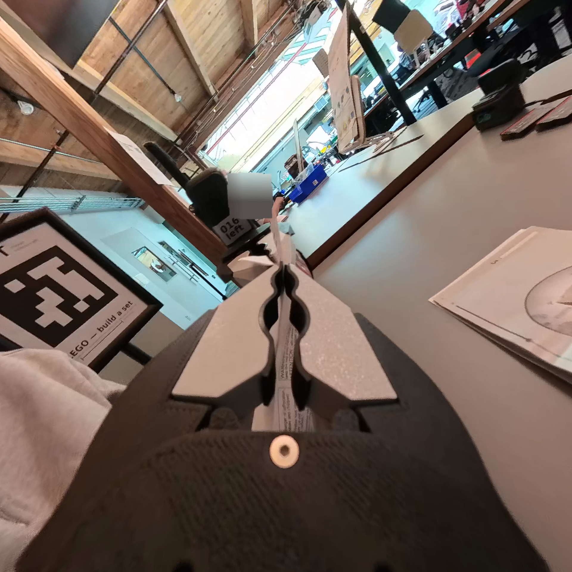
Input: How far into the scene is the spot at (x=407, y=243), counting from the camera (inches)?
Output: 16.7 in
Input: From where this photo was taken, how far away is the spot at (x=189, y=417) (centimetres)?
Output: 5.9 cm
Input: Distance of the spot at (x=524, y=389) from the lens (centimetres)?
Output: 17.4 cm
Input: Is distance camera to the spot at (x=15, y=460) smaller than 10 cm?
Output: no
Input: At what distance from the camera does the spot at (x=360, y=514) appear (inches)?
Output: 1.6 in
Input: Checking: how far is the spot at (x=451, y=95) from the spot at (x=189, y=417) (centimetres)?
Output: 392.4 cm
